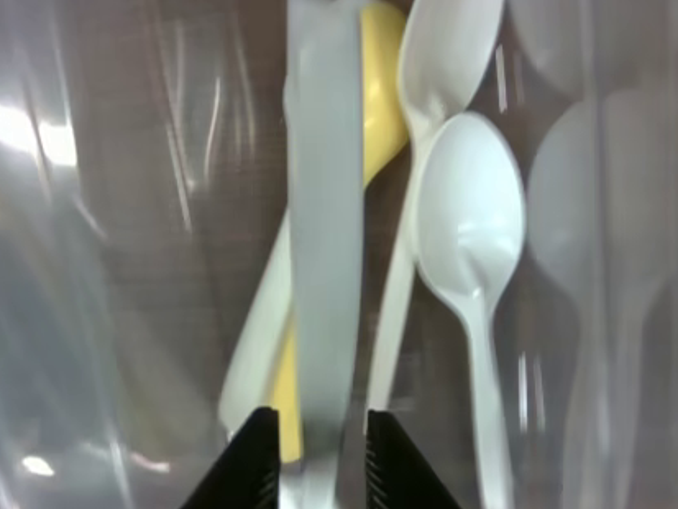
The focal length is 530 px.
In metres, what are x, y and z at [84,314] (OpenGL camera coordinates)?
(-0.100, -0.024, -0.207)

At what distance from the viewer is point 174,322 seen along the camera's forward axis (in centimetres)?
20.3

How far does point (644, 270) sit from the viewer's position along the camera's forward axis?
0.181 m

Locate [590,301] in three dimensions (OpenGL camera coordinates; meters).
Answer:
(0.086, -0.016, -0.185)

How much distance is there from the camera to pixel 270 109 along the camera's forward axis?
179 millimetres

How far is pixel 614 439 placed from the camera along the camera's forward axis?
7.70 inches

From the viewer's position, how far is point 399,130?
0.160 meters

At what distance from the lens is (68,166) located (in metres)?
0.192

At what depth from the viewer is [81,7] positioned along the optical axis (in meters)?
0.177

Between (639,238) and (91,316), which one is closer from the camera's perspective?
(639,238)

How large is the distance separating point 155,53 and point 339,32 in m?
0.068

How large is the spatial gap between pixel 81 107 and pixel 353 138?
0.102 m

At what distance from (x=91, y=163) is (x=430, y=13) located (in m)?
0.129

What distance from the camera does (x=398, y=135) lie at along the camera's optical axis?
0.528 ft

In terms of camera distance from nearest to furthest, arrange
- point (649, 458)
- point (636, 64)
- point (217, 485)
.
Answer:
point (217, 485) < point (636, 64) < point (649, 458)

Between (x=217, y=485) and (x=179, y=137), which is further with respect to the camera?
(x=179, y=137)

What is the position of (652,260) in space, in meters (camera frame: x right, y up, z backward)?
(0.104, -0.002, -0.179)

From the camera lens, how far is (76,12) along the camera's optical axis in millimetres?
178

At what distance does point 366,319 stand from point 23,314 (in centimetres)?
13.9

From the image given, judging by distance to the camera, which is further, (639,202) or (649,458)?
(649,458)

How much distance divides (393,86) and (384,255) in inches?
2.16

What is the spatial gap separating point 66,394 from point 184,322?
0.064 meters

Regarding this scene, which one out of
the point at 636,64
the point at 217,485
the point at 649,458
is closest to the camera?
the point at 217,485
